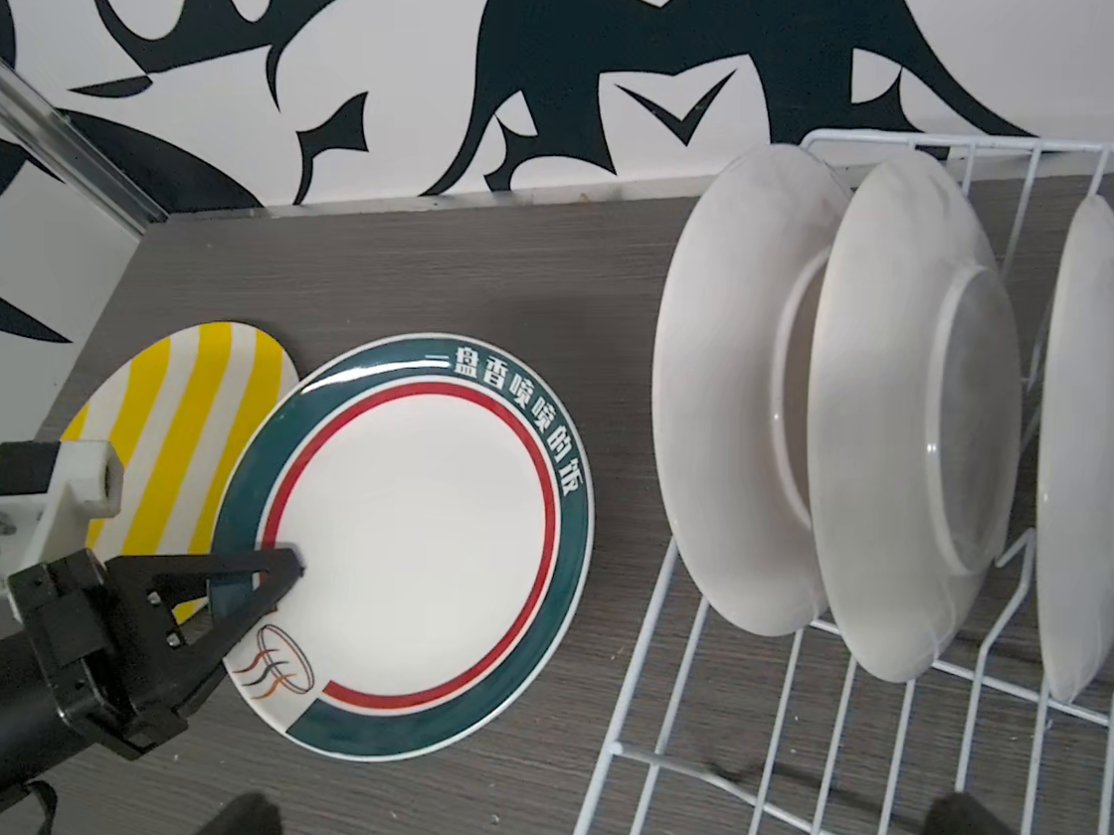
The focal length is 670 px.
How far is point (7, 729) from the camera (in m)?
0.272
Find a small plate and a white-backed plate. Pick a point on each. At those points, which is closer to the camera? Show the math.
Small plate: pixel (413, 468), depth ~ 36.7 cm
White-backed plate: pixel (751, 252), depth ~ 24.5 cm
Comparison: 24.5 < 36.7
Closer to the camera: white-backed plate
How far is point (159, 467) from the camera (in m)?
0.537
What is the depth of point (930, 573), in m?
0.241
